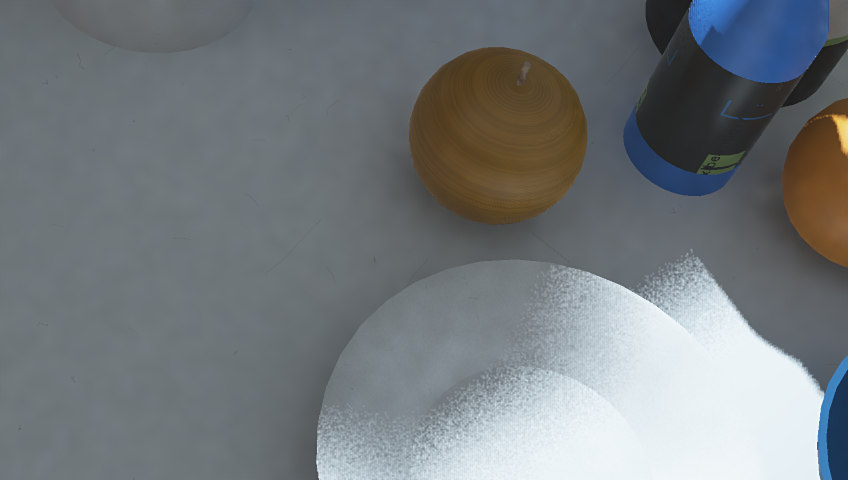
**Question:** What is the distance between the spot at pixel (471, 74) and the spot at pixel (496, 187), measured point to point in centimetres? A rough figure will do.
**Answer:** ~4 cm

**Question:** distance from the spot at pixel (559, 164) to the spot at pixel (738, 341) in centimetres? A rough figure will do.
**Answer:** ~10 cm

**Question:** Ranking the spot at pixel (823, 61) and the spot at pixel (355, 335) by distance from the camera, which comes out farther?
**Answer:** the spot at pixel (823, 61)

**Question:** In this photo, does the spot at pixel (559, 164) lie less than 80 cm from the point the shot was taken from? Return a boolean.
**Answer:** true

